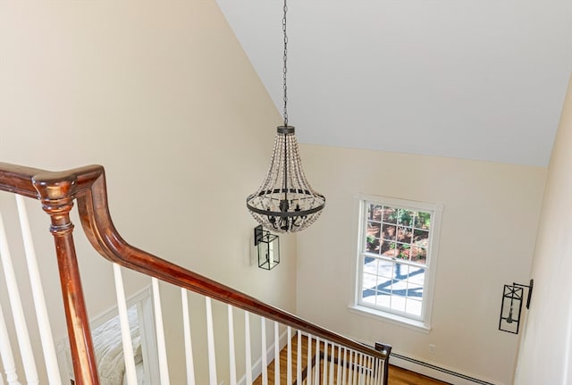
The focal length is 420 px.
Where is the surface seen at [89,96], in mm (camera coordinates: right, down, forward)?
(-1349, -664, 2873)

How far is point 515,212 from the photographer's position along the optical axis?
4574mm

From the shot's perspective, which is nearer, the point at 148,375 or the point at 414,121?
the point at 148,375

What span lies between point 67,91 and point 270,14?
1.94m

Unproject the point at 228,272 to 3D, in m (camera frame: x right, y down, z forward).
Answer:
(-0.65, 0.91, 4.71)

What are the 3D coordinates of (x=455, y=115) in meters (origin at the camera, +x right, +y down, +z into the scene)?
(1.68, -0.76, 4.15)

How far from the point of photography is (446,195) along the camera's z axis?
4910mm

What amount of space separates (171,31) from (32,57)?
1.23m

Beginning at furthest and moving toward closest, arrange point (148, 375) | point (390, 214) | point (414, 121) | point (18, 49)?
point (390, 214)
point (414, 121)
point (148, 375)
point (18, 49)

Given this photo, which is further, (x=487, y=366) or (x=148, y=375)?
(x=487, y=366)

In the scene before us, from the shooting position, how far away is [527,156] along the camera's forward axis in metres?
4.32

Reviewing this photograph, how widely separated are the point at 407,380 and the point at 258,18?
4817 millimetres

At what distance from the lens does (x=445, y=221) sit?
499 cm

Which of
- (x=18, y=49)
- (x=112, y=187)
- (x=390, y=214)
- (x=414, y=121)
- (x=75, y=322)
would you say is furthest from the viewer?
(x=390, y=214)

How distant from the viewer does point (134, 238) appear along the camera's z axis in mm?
3375

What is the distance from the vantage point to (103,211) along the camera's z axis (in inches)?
37.6

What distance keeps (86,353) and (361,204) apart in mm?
4743

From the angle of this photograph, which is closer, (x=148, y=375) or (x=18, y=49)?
(x=18, y=49)

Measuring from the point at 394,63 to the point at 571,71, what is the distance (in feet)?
4.48

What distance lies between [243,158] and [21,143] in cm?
249

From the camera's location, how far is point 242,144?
15.4 ft

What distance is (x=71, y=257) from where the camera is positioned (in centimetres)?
92

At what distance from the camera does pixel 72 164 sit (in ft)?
9.30
